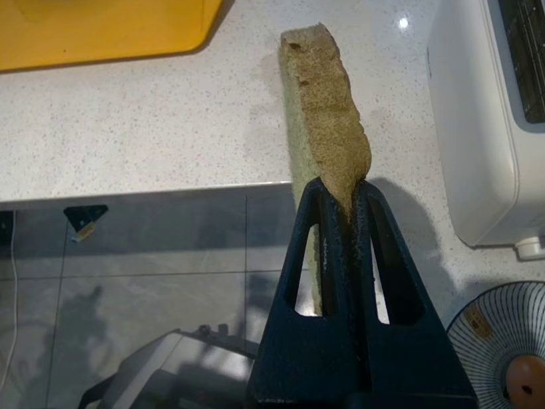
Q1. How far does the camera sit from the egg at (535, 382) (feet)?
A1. 1.1

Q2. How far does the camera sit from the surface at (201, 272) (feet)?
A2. 4.3

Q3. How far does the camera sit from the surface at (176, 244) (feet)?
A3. 4.5

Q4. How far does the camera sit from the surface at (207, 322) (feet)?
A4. 4.2

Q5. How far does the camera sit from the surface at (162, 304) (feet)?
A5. 4.3

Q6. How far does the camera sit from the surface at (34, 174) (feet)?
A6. 1.7

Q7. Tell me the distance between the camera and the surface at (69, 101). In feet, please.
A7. 1.8

